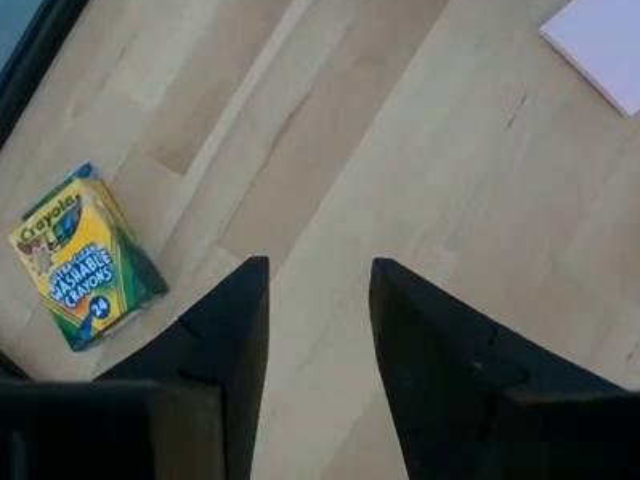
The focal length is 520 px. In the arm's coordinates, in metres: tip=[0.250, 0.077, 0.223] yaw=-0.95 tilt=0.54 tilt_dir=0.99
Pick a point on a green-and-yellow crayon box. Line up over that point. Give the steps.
Green-and-yellow crayon box: at (87, 259)
Spot straight below the gripper: (368, 278)
Offset right in the picture ≈ -0.186 m
Offset up in the picture ≈ 0.013 m
Picture right, in the arm's axes = (cos(yaw), sin(yaw)) = (cos(-0.95), sin(-0.95)) = (0.582, -0.813)
Picture up, in the arm's axes = (-sin(yaw), cos(yaw)) = (0.813, 0.582)
Move = offset right * picture right + offset up * picture up = -0.186 * (0.582, -0.813) + 0.013 * (0.813, 0.582) = (-0.098, 0.159) m
Target = tip + move = (0.250, 0.077) + (-0.098, 0.159) = (0.152, 0.236) m
Distance to move = sqrt((-0.098)^2 + 0.159^2) = 0.187 m
Lined up to begin with (within 0.02 m)? 0.187 >= 0.02, so no
